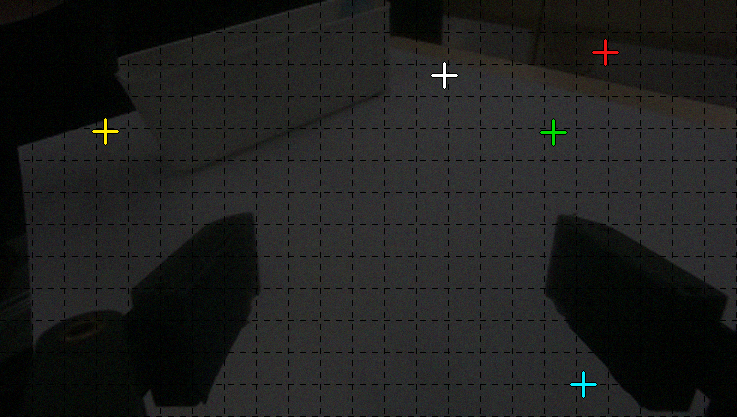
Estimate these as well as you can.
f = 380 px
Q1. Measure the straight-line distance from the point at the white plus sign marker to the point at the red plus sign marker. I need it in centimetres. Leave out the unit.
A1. 229.9

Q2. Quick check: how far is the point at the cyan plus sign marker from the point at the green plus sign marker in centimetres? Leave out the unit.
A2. 24.0

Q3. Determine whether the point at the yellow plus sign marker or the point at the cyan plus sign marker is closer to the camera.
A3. point at the cyan plus sign marker

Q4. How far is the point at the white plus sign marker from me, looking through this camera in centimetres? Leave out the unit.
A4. 47.6

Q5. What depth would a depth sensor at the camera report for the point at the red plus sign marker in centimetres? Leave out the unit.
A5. 221.2

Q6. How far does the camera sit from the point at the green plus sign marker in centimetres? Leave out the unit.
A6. 34.7

